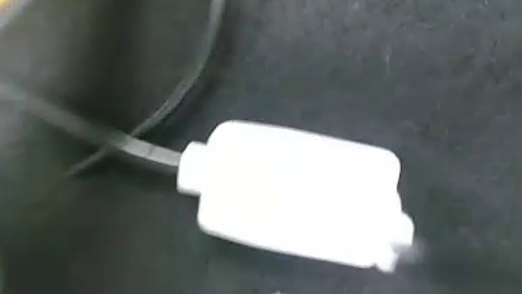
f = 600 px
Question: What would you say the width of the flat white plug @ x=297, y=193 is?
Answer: Best guess: 3.2 centimetres.

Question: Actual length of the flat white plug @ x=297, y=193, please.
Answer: I'd say 6.3 centimetres.

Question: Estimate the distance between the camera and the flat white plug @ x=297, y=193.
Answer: Roughly 15.2 centimetres from the viewpoint.

